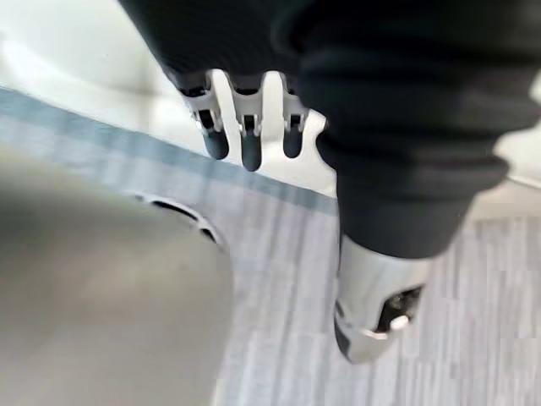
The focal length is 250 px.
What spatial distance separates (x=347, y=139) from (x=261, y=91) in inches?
3.93

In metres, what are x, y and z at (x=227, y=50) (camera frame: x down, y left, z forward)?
(-0.041, 0.013, 0.066)

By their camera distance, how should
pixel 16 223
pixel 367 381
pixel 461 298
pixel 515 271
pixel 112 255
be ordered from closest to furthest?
1. pixel 16 223
2. pixel 112 255
3. pixel 367 381
4. pixel 461 298
5. pixel 515 271

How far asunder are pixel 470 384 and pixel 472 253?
481 mm

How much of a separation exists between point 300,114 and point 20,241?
168 mm

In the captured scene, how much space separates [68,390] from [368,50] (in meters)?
0.209

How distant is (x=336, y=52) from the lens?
5.0 cm

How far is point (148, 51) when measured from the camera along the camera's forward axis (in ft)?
0.863

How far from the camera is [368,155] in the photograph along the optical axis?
2.23 inches

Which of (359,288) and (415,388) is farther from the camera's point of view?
(415,388)

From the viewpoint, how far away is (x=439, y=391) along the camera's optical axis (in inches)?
35.15

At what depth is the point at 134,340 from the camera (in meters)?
0.174

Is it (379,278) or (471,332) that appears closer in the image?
(379,278)

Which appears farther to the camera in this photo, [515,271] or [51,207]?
[515,271]

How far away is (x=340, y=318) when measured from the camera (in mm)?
86

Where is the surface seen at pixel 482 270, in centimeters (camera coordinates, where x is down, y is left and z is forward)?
(24.1, -81.6, 103.2)

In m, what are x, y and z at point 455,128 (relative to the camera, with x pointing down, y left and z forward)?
(-0.015, -0.033, 0.048)

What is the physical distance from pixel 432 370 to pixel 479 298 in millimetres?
351

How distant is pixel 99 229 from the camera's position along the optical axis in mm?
177

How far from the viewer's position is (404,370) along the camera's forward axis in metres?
0.852

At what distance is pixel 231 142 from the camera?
1.473ft

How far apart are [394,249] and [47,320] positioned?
0.178 m

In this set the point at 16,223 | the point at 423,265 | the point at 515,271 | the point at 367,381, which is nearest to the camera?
the point at 423,265
